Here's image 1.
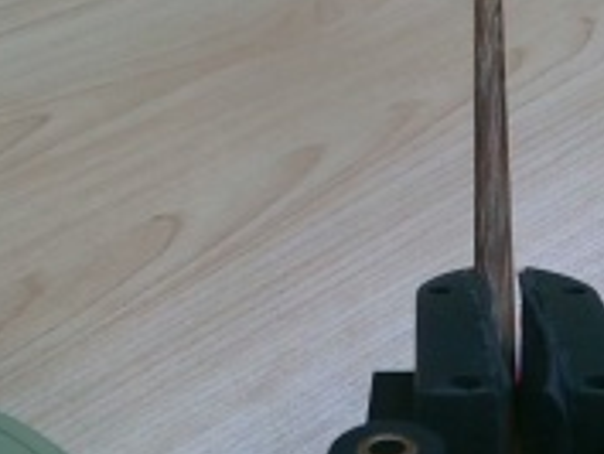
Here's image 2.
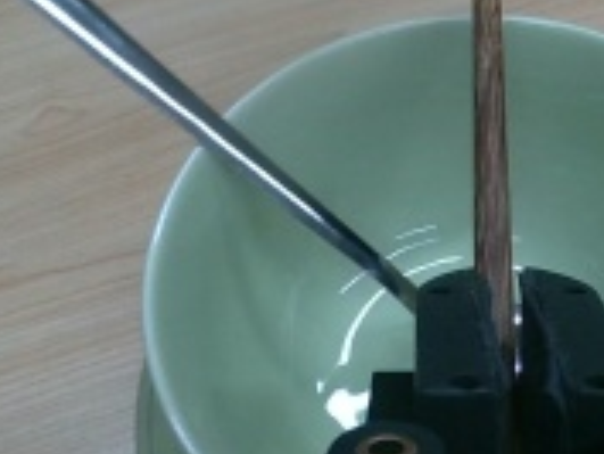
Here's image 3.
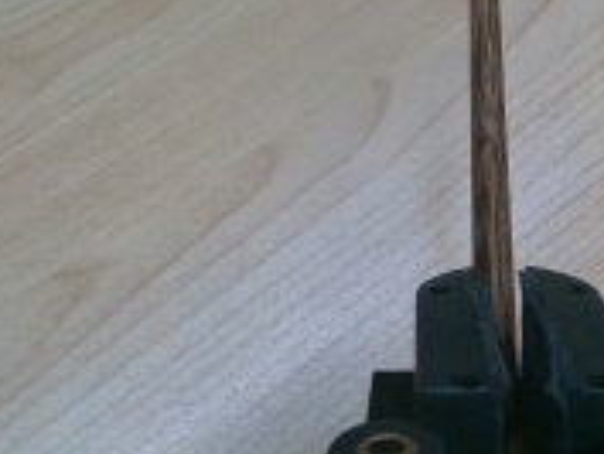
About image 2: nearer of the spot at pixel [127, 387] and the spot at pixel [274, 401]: the spot at pixel [274, 401]
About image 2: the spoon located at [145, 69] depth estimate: 15.2 cm
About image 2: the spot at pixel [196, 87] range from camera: 26.8 cm
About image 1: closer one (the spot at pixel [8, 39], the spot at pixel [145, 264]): the spot at pixel [145, 264]
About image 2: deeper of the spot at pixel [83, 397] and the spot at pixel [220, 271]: the spot at pixel [83, 397]
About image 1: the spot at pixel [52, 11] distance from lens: 29.8 cm
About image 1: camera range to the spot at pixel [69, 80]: 27.4 cm
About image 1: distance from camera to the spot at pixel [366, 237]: 22.0 cm
